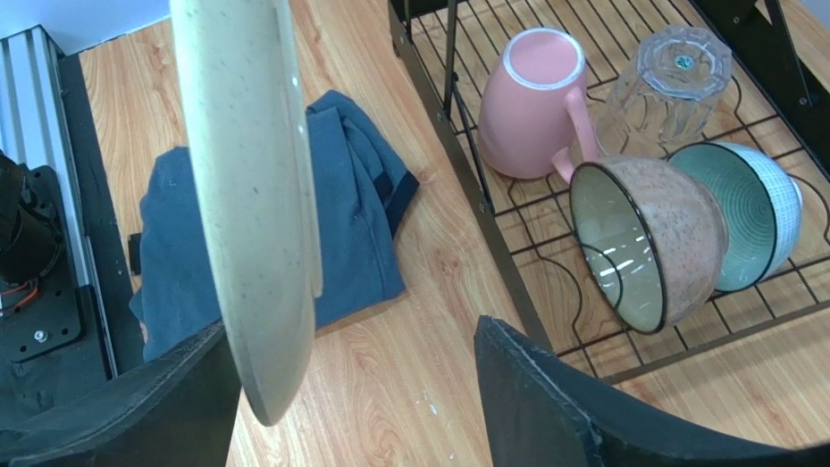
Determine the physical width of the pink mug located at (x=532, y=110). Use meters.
Roughly 0.083m.
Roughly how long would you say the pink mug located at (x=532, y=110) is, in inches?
4.7in.
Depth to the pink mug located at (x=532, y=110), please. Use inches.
It's about 16.7in away.
